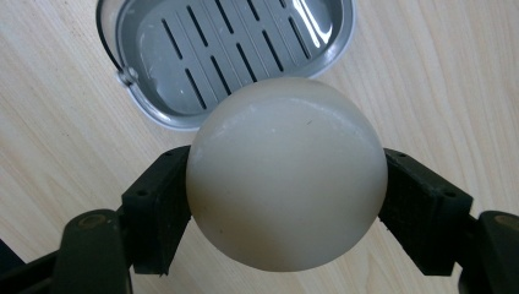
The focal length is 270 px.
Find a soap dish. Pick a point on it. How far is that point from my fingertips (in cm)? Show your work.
Where the fingertips would meet: pixel (280, 162), depth ≈ 11.2 cm
Soap dish: pixel (227, 42), depth ≈ 17.5 cm
Forward = object depth - fingertip depth = 17.5 - 11.2 = 6.3 cm
Right of the fingertips ≈ -3.0 cm
Down from the fingertips ≈ -7.5 cm
Straight-line distance = √(forward² + right² + down²) = √(6.3² + (-3.0)² + (-7.5)²) = 10.2 cm
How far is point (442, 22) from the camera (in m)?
0.19
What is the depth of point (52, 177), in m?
0.20
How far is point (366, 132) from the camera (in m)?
0.08
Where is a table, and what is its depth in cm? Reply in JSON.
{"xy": [55, 134], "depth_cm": 19.2}
